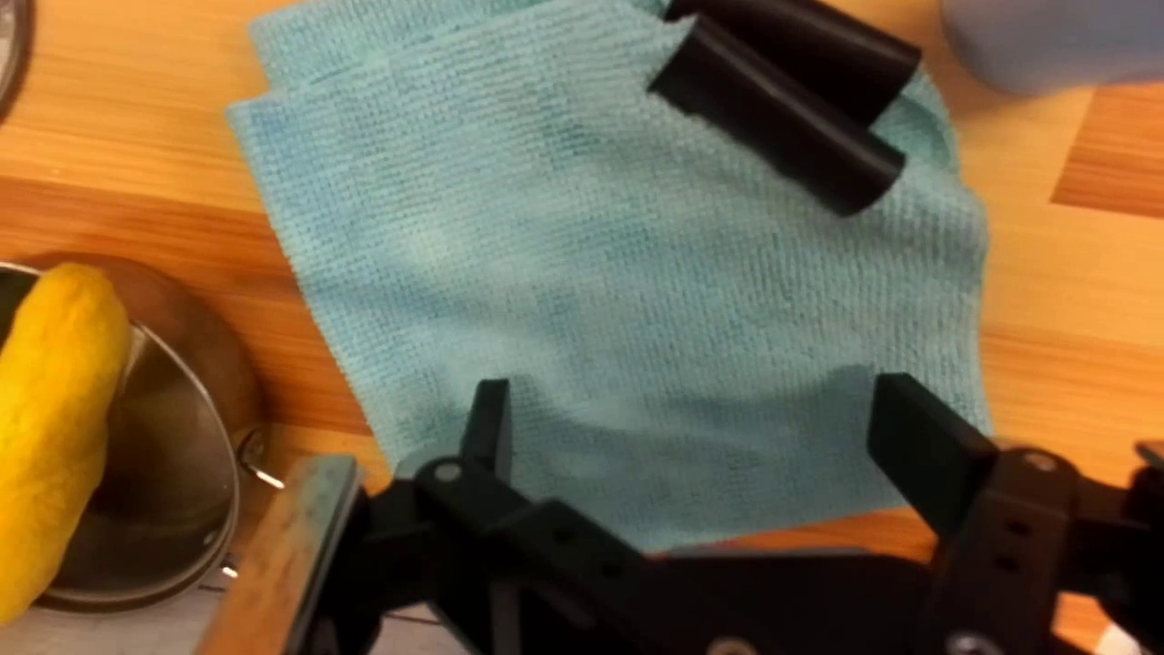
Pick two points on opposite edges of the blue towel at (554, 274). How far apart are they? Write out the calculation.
True span ≈ 15.9 cm
Edge pixels: (296, 274), (980, 274)
Span in pixels = 980 − 296 = 684 px
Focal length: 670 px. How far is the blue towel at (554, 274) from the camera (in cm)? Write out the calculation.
Depth = focal length × true span / span in pixels = 670 × 15.9 / 684 = 15.6 cm
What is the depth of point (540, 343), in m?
0.17
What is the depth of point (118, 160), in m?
0.17
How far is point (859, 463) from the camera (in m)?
0.17
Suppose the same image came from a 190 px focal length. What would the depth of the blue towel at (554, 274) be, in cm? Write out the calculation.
Depth = focal length × true span / span in pixels = 190 × 15.9 / 684 = 4.4 cm
